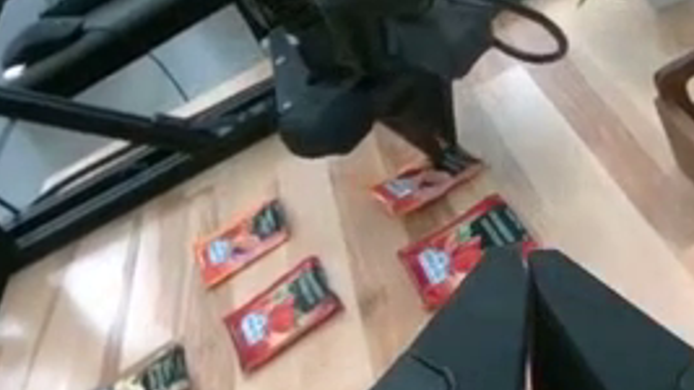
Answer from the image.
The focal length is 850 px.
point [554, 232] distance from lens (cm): 49
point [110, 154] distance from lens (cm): 89
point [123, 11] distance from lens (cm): 113
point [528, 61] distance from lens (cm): 59
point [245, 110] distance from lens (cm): 79
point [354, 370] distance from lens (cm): 49
